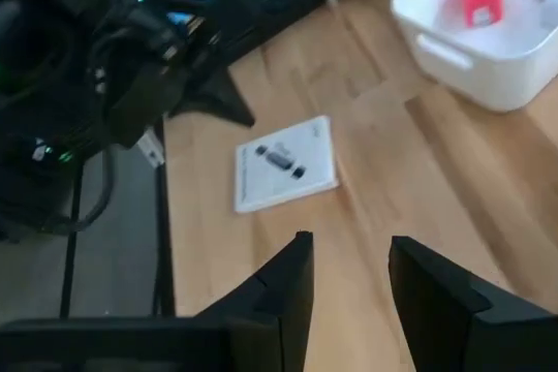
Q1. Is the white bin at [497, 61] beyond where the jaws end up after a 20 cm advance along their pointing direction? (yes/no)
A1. no

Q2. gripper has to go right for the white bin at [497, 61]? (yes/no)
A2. yes

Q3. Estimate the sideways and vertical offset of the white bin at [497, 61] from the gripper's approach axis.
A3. right 11.5 cm, up 5.7 cm

